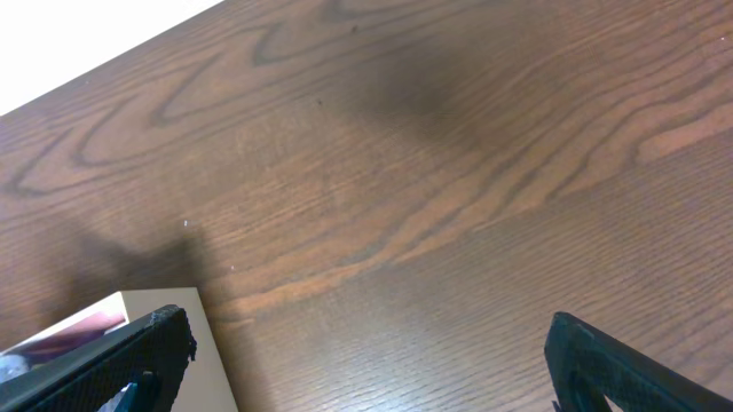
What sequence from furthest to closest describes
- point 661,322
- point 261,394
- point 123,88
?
point 123,88 > point 261,394 > point 661,322

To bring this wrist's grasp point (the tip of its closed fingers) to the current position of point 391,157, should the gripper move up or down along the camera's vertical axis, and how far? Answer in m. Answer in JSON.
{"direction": "up", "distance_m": 0.079}

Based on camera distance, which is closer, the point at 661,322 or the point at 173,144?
the point at 661,322

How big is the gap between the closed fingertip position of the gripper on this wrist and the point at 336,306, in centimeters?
24.7

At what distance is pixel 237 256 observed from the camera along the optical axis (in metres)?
0.361

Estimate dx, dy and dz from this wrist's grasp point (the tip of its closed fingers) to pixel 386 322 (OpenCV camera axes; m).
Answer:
(0.021, 0.067, 0.228)

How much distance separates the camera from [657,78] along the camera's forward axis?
0.315 metres

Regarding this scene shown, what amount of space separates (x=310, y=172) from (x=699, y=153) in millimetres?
329

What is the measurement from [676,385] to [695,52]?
0.377m

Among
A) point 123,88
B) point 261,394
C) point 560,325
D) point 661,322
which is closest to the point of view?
point 560,325

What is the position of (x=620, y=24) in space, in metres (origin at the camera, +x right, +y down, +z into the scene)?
(0.230, -0.161, 0.329)

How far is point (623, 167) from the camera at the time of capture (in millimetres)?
307

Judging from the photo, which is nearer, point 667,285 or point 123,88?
point 667,285

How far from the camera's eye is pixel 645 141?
0.308 meters

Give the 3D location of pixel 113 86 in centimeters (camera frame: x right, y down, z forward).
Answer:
(-29.2, -13.8, 43.1)

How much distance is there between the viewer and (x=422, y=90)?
1.166 ft

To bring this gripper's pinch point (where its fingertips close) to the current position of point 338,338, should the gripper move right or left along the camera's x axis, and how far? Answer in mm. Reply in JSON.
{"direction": "left", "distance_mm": 22}

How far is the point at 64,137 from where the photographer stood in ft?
1.416

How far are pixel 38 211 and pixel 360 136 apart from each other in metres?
0.380

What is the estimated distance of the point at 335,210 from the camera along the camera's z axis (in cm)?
35.0

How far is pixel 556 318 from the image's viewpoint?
3.65 inches

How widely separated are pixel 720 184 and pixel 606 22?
16.7 centimetres

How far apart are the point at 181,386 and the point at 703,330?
1.331ft

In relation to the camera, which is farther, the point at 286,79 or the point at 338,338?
the point at 286,79

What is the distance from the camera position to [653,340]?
0.922ft

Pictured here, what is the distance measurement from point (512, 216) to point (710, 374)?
177mm

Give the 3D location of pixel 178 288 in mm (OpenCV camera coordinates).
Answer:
(-184, 84, 368)
